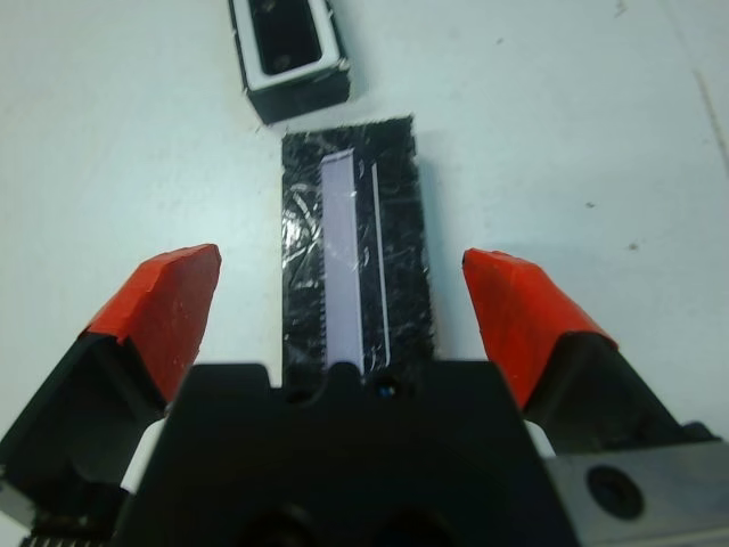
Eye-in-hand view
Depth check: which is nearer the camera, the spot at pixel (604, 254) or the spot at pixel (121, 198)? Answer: The spot at pixel (604, 254)
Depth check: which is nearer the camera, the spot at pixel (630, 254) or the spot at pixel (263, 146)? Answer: The spot at pixel (630, 254)
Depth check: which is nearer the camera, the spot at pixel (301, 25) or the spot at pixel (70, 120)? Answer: The spot at pixel (301, 25)
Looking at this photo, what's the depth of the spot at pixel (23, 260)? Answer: 17.1 cm
